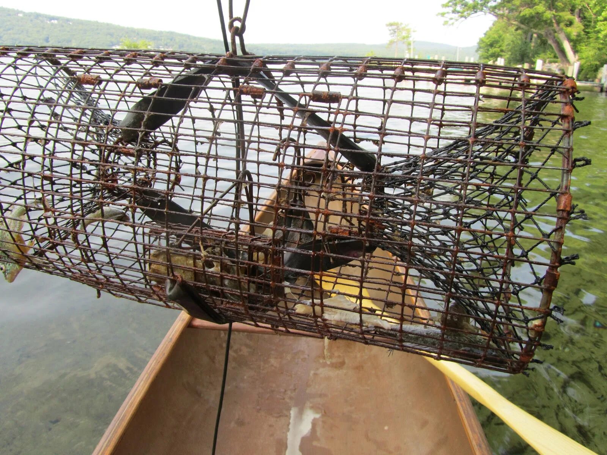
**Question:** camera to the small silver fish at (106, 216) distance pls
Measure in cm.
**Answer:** 45.9

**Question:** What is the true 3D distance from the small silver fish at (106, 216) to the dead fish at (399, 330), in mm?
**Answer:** 287

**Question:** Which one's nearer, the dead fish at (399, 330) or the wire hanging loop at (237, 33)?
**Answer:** dead fish

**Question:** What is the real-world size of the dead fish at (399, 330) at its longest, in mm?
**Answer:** 162

